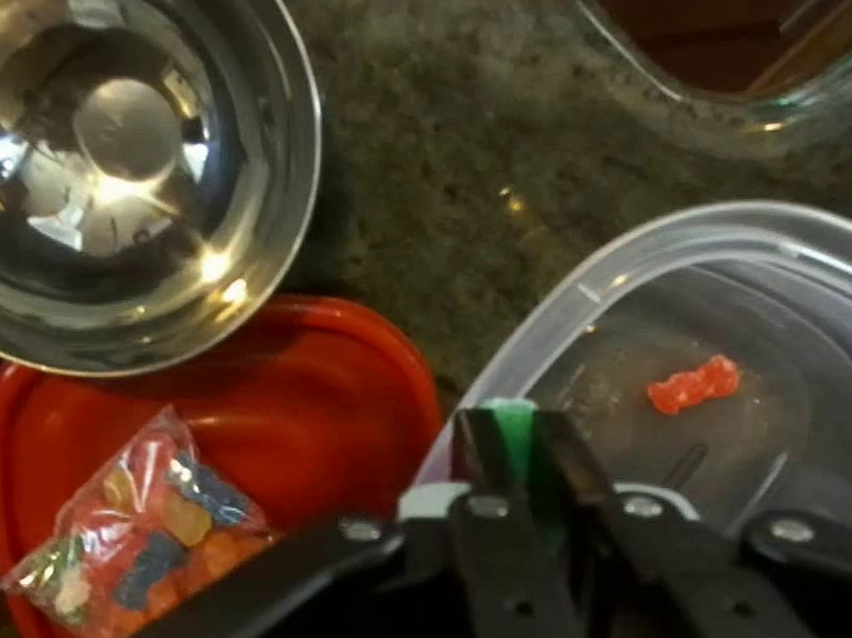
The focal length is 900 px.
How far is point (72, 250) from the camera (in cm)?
25.6
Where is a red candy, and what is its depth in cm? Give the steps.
Location: (693, 386)
Endpoints: (652, 405), (738, 368)
Apparent span = √((738 - 652)² + (405 - 368)²) = 94 px
Actual span ≈ 3.0 cm
Depth = focal length × actual span / apparent span = 900 × 3.0 / 94 = 28.7 cm
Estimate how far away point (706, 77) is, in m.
0.443
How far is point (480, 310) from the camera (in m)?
0.300
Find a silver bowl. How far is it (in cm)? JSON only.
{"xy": [126, 133], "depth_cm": 26.0}
